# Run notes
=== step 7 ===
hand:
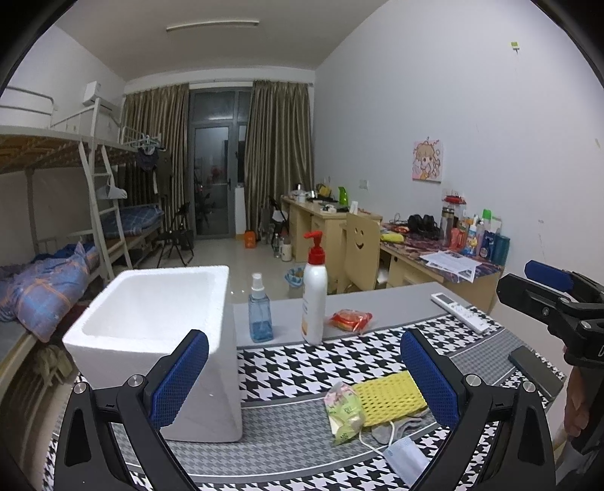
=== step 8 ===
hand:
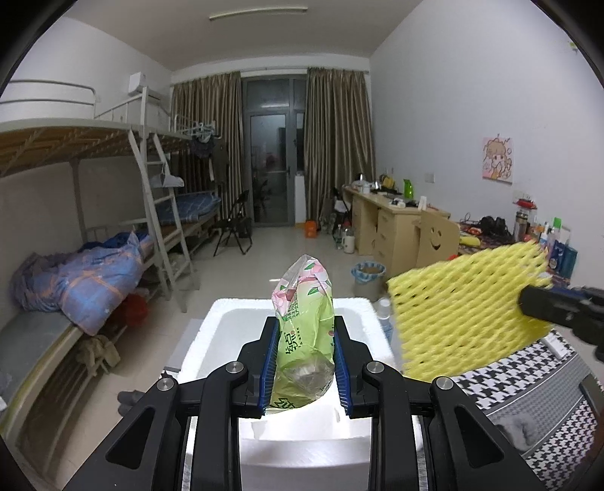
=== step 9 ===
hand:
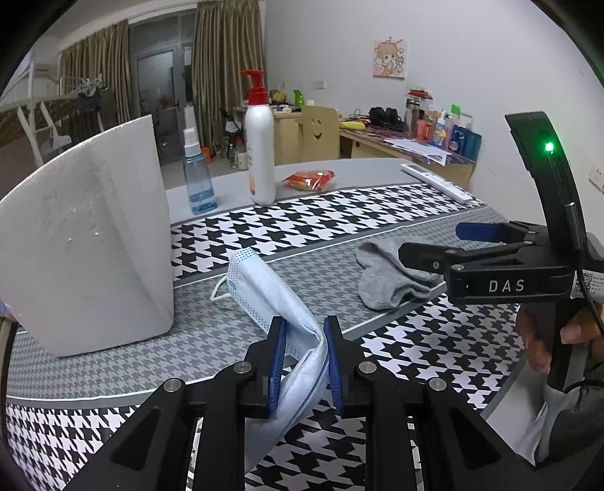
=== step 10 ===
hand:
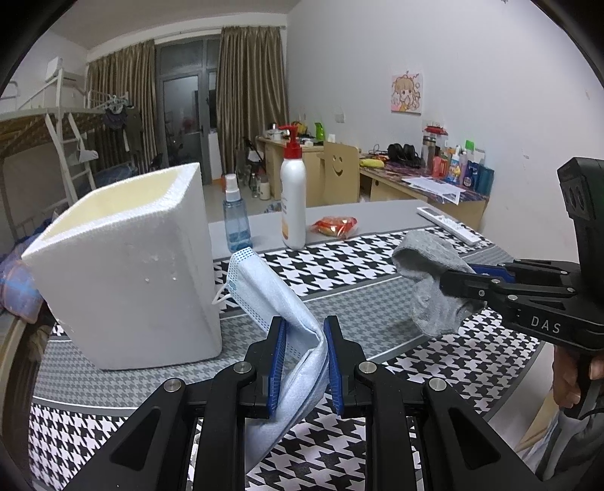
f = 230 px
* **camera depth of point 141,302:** 14.6 cm
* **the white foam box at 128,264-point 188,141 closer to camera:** the white foam box at 128,264
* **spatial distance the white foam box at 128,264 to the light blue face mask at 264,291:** 10.0 cm
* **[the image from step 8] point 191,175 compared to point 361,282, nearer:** point 361,282
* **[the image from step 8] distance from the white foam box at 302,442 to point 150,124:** 387.3 cm
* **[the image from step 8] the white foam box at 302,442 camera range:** 10.7 cm
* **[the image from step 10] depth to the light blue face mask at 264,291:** 12.8 cm
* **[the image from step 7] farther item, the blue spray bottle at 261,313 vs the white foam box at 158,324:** the blue spray bottle
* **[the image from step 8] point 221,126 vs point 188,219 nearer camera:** point 188,219
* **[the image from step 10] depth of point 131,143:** 222.5 cm
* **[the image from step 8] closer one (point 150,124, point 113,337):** point 113,337
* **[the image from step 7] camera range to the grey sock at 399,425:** 21.7 cm
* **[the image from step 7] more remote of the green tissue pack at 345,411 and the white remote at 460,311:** the white remote
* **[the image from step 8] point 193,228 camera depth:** 247.0 cm
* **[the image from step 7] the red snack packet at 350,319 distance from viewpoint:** 44.1 cm
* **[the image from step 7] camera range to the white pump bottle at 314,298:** 36.7 cm
